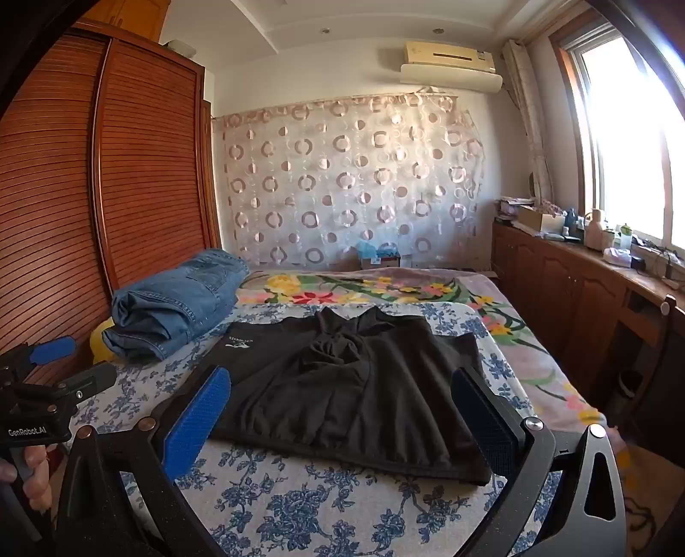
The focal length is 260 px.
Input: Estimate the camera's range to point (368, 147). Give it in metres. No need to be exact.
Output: roughly 1.90 m
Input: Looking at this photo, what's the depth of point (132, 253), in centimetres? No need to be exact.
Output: roughly 83 cm
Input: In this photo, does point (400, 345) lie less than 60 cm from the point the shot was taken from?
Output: yes
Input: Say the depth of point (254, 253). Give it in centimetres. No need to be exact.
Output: roughly 233 cm
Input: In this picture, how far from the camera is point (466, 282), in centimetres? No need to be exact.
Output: roughly 128 cm
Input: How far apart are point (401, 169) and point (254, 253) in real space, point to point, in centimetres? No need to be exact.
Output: roughly 147 cm
